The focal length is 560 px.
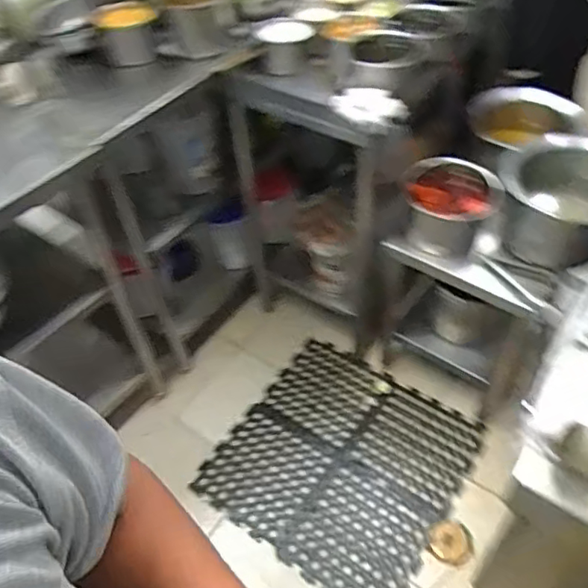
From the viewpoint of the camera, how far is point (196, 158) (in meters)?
1.474

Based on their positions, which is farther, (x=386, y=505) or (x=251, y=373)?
(x=251, y=373)

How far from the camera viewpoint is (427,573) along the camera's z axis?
129.8cm

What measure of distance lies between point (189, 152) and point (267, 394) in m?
0.716

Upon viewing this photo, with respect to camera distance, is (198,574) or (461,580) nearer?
(198,574)

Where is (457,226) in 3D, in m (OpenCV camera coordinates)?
(0.377, -0.155, 1.299)

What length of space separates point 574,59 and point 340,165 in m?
0.837

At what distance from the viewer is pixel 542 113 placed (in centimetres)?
140.6

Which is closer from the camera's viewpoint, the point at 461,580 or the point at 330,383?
the point at 461,580

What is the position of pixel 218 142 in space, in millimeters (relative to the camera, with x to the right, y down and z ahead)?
(-191, -384, 1427)

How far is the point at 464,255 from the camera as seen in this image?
4.324ft

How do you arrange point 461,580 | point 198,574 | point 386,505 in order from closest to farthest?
point 198,574 → point 461,580 → point 386,505

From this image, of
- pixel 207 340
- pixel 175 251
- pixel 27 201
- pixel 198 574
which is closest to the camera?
pixel 198 574

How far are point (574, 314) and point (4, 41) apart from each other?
137.7 cm

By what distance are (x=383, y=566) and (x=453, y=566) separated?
15.8 cm

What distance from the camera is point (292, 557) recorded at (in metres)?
1.344

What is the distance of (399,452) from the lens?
1.505m

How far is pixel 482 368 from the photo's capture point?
4.897ft

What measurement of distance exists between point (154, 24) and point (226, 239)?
63.1cm

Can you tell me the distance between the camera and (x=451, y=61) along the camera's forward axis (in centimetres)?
113.6

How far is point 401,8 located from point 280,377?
1.031m

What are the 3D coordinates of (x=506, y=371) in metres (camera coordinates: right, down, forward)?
(0.547, 0.201, 1.455)

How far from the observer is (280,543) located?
1.365 meters
